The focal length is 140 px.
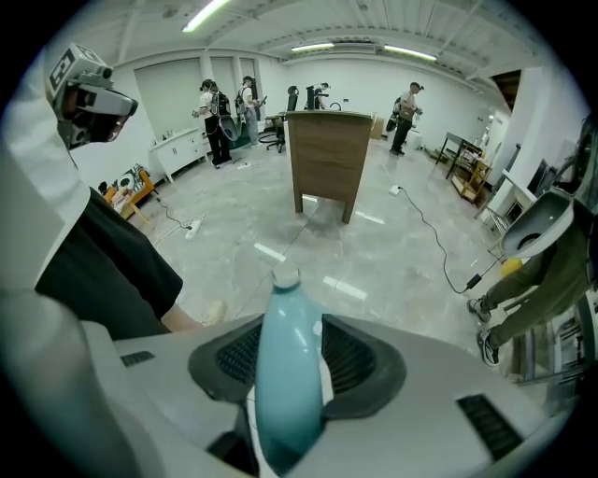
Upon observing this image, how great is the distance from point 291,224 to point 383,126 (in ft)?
14.35

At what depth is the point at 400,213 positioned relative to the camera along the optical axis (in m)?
1.13

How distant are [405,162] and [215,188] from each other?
3148mm

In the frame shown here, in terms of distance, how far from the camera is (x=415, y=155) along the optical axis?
2401mm

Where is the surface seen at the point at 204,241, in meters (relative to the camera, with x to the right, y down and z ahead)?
(-0.788, -0.029, 1.049)

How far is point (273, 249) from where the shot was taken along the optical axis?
960 millimetres

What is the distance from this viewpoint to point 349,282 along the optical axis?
78.3cm

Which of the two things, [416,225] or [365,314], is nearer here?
[365,314]

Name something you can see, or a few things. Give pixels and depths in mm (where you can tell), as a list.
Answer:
- dark wooden cabinet [328, 154]: 735 mm
- teal handle [288, 373]

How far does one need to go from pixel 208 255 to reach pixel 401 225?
1.57m

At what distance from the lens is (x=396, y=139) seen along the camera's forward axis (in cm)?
217.7

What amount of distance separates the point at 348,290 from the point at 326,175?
71.7cm

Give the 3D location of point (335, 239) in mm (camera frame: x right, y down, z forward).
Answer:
(262, -38, 983)

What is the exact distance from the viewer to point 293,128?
26.63 inches

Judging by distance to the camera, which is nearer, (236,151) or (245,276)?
(245,276)

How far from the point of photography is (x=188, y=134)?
1.84 m

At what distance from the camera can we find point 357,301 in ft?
2.33

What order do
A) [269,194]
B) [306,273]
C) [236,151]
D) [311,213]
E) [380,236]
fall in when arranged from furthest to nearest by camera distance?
[236,151], [269,194], [311,213], [380,236], [306,273]
